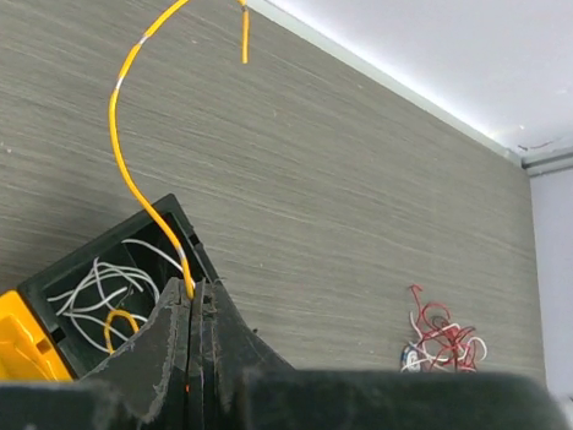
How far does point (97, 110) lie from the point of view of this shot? Looks like 40.4 cm.
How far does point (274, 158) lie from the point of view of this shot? Looks like 53.5 cm.
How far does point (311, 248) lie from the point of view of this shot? Looks like 54.8 cm.
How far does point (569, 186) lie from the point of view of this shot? Looks like 94.4 cm.
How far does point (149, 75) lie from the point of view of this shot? Looks like 44.8 cm.
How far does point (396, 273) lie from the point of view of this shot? Looks like 63.9 cm.
